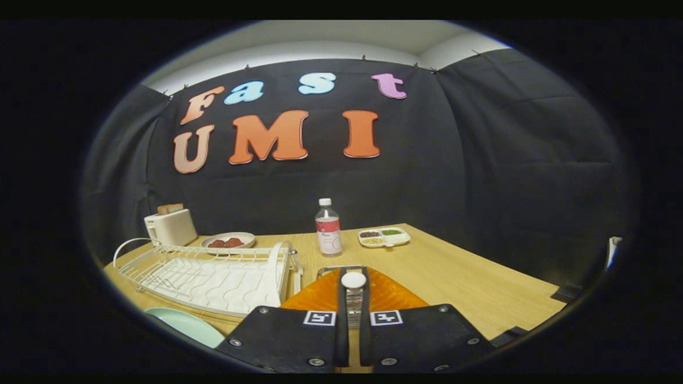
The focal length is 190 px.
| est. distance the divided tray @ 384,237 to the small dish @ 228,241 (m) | 0.538 |
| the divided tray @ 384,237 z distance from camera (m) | 0.561 |
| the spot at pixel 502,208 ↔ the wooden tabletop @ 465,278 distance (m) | 0.600 |
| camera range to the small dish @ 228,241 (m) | 0.565 |
